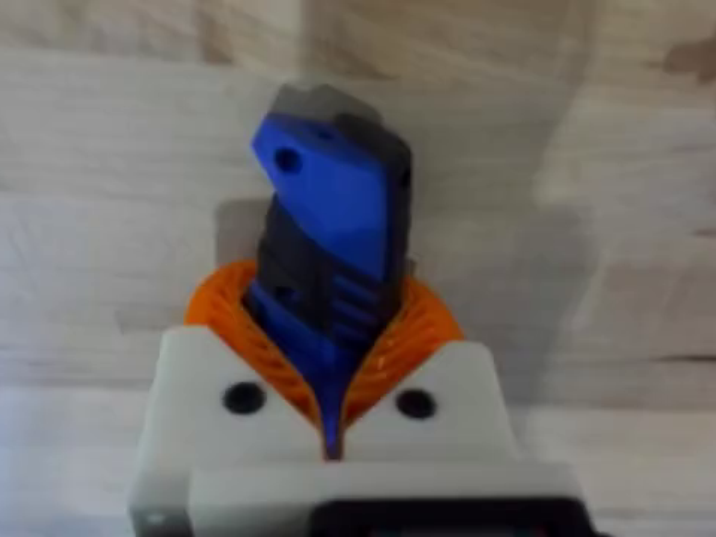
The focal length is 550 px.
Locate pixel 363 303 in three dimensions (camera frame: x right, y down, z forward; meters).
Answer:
(0.001, 0.011, 0.172)

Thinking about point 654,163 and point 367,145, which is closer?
point 367,145

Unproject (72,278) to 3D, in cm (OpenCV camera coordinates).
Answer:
(-10.2, 0.4, 18.8)

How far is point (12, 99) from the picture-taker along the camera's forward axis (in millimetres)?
153

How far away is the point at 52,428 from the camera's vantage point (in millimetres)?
229

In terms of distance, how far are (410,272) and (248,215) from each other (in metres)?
0.062

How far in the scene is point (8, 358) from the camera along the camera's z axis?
206 mm

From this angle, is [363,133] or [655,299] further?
[655,299]

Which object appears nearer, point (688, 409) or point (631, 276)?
point (631, 276)

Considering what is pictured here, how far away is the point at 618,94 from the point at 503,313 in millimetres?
88

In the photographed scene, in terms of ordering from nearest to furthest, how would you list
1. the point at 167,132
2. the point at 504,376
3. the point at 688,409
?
1. the point at 167,132
2. the point at 504,376
3. the point at 688,409

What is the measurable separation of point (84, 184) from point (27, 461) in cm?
14.8

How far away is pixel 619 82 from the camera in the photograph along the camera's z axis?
0.170 meters

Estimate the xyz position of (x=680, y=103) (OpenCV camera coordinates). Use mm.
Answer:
(100, -52, 176)

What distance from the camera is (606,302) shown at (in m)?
0.219

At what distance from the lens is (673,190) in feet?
0.636

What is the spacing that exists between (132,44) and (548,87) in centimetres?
12.3

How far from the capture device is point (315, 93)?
0.162 meters

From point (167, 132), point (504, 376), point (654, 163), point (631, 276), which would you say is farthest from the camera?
point (504, 376)

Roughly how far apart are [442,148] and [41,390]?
185 mm

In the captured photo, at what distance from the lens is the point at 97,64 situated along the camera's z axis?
0.151 m

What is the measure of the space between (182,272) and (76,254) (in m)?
0.036

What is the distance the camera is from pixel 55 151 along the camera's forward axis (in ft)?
0.534
